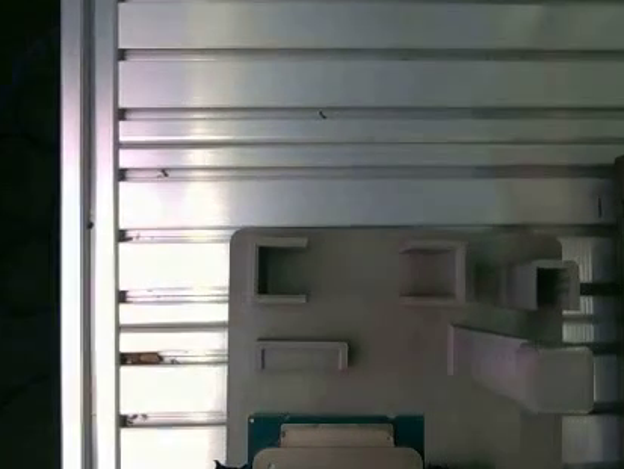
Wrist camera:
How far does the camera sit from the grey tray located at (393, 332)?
Around 38.4 centimetres.

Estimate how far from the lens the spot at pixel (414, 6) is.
Close to 41.2 centimetres.

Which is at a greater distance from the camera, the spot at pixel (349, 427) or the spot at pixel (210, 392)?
I'd go with the spot at pixel (210, 392).

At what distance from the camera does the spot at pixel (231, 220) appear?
Around 39.1 centimetres.

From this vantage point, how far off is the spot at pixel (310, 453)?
Maybe 14.8 centimetres.

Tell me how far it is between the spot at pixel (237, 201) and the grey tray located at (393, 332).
13.1 centimetres or so.

